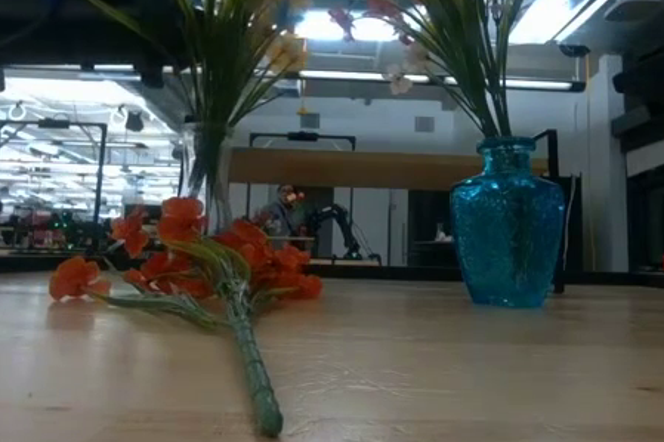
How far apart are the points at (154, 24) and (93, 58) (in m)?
0.093
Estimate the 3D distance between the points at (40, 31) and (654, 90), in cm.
43.5
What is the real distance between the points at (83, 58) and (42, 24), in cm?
3.5
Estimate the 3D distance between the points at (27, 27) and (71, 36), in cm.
2.9
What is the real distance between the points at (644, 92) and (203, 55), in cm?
35.5
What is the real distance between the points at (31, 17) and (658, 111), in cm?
49.9
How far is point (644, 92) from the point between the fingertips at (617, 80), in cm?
2.0
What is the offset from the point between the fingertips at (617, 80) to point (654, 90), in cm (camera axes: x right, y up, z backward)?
2.0, -0.8, 0.5
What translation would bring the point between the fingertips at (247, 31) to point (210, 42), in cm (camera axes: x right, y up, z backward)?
-2.7, -2.0, 2.9
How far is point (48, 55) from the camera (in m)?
0.383
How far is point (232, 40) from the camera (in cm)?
44.1
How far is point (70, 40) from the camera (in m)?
0.380
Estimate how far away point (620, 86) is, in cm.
30.3
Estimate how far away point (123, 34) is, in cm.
39.2
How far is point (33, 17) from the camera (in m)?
0.365
